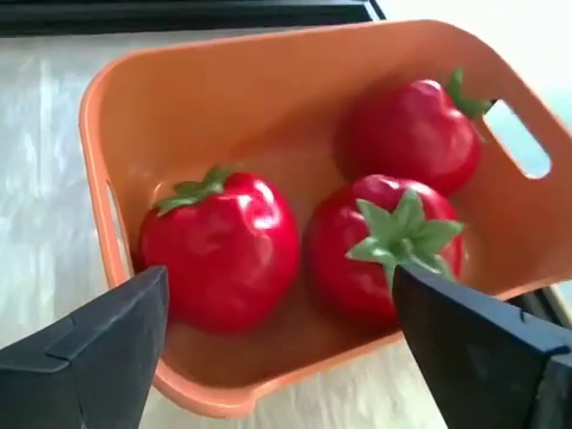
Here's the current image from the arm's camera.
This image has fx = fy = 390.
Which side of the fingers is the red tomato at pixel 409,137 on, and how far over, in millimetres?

65 mm to the right

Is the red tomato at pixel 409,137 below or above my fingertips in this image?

above

